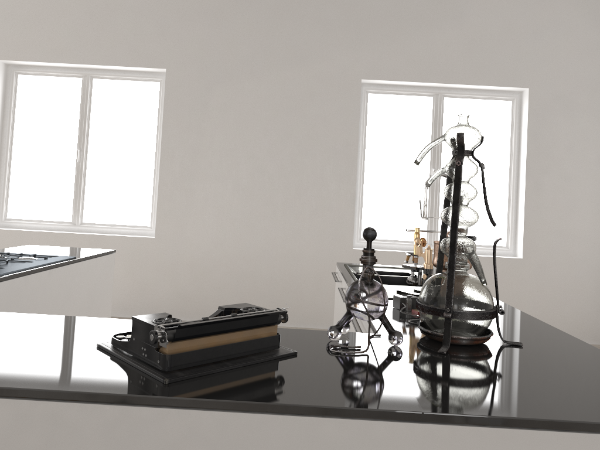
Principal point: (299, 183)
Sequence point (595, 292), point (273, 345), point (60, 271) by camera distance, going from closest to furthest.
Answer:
point (273, 345) < point (60, 271) < point (595, 292)

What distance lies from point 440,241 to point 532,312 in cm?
434

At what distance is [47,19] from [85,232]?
2.29 meters

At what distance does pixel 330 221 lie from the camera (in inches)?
211

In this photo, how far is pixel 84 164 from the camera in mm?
5567

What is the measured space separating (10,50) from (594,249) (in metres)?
6.42

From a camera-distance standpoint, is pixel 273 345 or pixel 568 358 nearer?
pixel 273 345

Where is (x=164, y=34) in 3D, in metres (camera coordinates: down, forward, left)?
(-1.56, 5.45, 1.43)

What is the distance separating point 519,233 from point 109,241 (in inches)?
168

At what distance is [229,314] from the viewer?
1310 mm

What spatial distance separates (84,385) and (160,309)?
15.0ft

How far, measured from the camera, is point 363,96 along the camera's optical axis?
5.56m

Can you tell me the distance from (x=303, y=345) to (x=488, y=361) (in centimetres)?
46

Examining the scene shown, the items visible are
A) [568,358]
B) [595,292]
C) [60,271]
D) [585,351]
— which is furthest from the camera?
[595,292]

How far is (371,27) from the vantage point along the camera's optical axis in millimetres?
5435

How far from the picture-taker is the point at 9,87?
562 centimetres

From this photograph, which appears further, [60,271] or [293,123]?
[293,123]

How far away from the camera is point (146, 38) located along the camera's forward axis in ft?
17.9

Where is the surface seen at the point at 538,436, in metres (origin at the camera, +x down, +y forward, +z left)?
(0.46, 0.94, -0.43)

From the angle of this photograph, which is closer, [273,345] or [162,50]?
[273,345]

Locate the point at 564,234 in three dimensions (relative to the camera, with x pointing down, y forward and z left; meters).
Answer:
(0.52, 5.33, -2.72)

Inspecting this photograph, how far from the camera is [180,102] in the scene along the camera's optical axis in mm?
5416

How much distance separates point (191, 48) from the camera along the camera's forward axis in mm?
5439
